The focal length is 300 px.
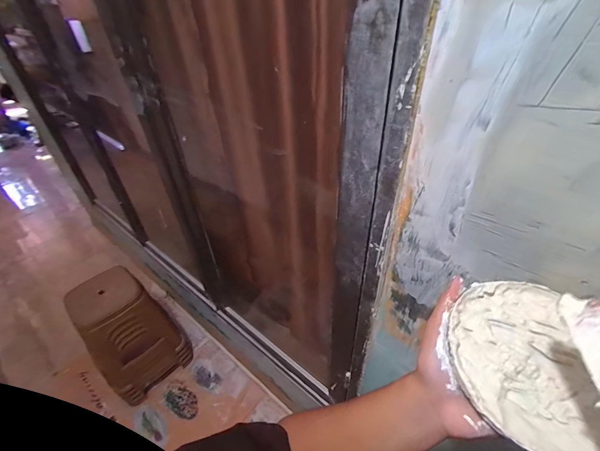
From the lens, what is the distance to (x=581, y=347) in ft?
0.666

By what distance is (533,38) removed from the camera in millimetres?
268

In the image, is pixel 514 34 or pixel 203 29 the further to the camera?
pixel 203 29

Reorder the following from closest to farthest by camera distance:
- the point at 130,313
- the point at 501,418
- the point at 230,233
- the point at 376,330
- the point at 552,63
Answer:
the point at 501,418 → the point at 552,63 → the point at 376,330 → the point at 130,313 → the point at 230,233

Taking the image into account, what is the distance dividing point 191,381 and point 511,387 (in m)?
1.587

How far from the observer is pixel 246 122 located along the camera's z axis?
3.688ft

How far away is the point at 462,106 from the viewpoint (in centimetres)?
33.1

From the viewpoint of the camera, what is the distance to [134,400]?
1.428 meters

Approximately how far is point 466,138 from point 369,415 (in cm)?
32.3

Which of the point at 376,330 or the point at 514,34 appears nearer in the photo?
the point at 514,34

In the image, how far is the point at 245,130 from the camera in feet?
3.759

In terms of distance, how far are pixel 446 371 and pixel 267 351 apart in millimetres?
1236

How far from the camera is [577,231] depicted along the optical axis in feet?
1.056

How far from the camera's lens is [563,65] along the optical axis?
264mm

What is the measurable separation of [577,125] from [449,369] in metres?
0.256

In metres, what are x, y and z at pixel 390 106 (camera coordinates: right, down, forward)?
(0.118, -0.156, 0.395)

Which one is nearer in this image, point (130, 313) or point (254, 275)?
point (130, 313)

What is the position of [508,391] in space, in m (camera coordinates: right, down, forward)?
(0.181, 0.144, 0.261)

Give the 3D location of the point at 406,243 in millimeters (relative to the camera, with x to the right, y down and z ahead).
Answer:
(170, 29, 481)

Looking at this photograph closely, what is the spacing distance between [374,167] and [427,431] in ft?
1.093

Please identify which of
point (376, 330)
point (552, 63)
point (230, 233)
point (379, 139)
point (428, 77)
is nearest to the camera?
point (552, 63)

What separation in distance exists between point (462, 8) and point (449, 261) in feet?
1.022

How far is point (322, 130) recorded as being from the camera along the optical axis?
850 millimetres
